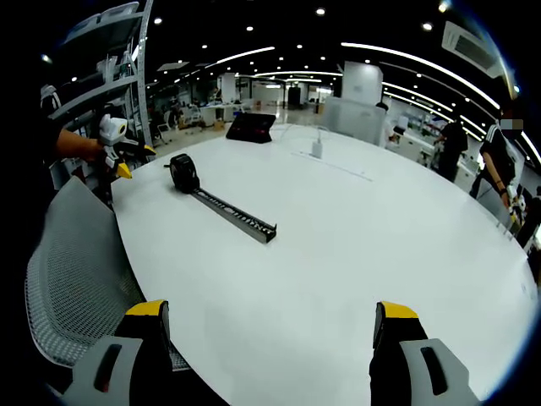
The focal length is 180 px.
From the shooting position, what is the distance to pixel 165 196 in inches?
14.50

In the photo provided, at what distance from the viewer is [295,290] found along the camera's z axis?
0.678 feet

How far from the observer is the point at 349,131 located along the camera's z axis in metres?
1.035

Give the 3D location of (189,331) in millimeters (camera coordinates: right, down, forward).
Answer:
(-93, 131, 155)

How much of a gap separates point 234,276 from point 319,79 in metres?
6.199

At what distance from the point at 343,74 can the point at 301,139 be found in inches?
183.27

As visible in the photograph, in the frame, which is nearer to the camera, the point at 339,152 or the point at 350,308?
the point at 350,308

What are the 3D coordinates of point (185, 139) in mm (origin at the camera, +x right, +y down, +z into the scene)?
(-1882, -1669, 3309)

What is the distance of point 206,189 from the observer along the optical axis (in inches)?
15.17

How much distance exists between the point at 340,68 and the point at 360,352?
551.8 cm

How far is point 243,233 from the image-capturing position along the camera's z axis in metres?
0.284

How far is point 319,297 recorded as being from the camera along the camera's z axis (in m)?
0.198

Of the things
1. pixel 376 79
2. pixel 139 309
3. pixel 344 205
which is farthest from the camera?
pixel 376 79

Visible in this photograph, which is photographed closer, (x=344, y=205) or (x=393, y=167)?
(x=344, y=205)

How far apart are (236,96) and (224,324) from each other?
5995 mm

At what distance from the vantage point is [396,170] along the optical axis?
0.548 metres

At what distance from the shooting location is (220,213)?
0.321 meters
